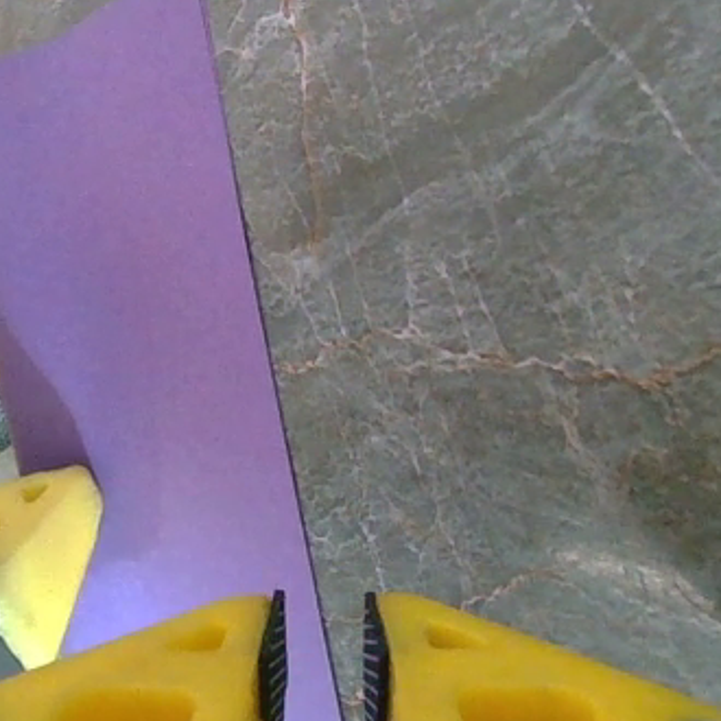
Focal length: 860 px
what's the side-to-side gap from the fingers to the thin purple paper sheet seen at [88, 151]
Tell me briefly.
Maybe 4.8 cm left.
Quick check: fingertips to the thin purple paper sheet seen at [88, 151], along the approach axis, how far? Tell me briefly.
Roughly 9.9 cm.
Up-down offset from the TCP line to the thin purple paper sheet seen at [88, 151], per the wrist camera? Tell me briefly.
It's 2.7 cm up.
